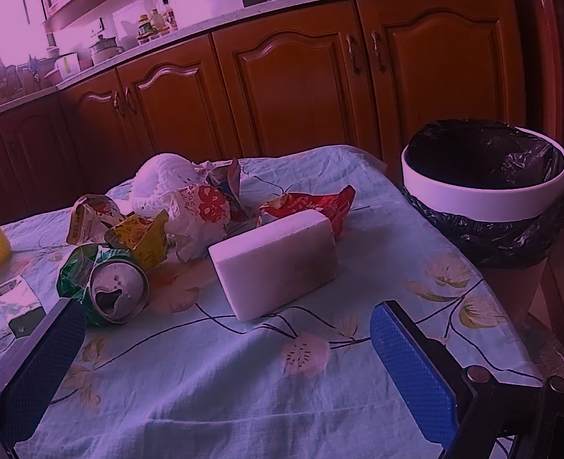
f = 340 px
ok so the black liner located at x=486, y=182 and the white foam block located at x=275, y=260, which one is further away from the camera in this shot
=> I think the black liner.
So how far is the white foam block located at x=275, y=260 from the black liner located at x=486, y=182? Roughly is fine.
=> Straight line: 14 inches.
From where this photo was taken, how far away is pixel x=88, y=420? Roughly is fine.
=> Estimated at 6 inches.
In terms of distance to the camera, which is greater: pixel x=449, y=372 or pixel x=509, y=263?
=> Pixel x=509, y=263 is deeper.
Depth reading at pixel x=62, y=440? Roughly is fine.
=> Estimated at 6 inches.
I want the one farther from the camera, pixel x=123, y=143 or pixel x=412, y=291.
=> pixel x=123, y=143
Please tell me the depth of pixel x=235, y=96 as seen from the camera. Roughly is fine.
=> Roughly 40 inches from the viewpoint.
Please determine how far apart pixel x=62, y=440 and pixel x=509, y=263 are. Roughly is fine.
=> Just about 14 inches.
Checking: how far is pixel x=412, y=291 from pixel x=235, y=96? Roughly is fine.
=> approx 37 inches
